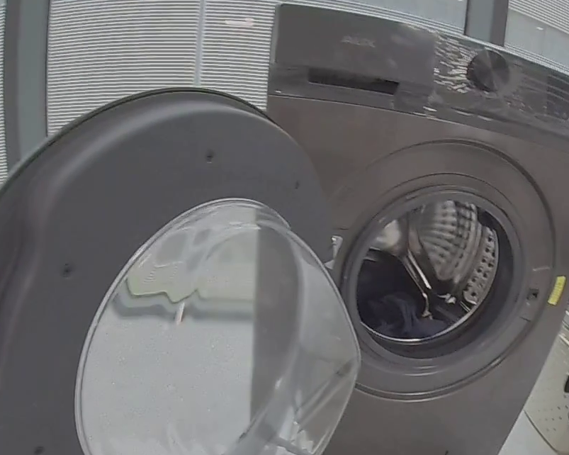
Of the point at (341, 151) and the point at (98, 434), which one is farther from the camera? Answer: point at (341, 151)
Quick sanity check: the point at (46, 421) more than 7.7 cm out from the camera? Answer: Yes
How far is it from the point at (127, 284) over to the point at (440, 15)? In cm, please. Answer: 135.3
Checking: how far is the point at (436, 384) from my camera right now? In cm, please. Answer: 60.5
Looking at this photo, what's the depth of the point at (127, 284)? In cm, please. Answer: 22.6
For my depth test, please say which of the point at (440, 15) and the point at (545, 343) is the farther object. Answer: point at (440, 15)
how far apart the point at (341, 151) and the point at (436, 384)
In cm, please. Answer: 45.3
